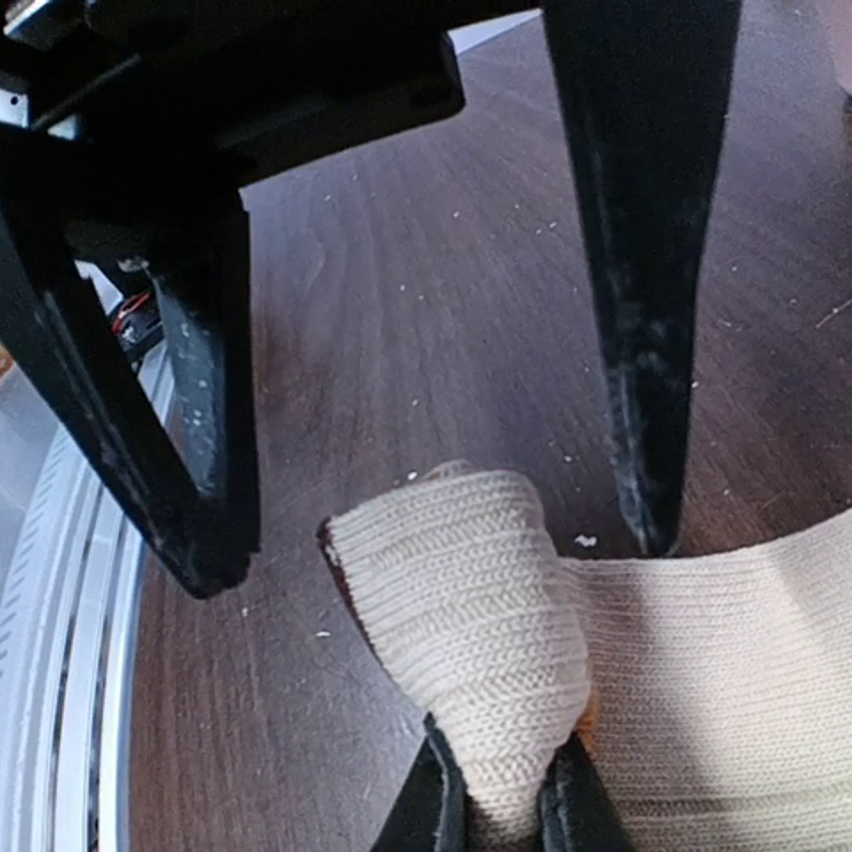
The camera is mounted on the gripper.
TCP vertical move in camera frame for the beige ribbed sock @ (835, 684) ... up
sideways offset of the beige ribbed sock @ (835, 684) from fingertips ... 5.5 cm right
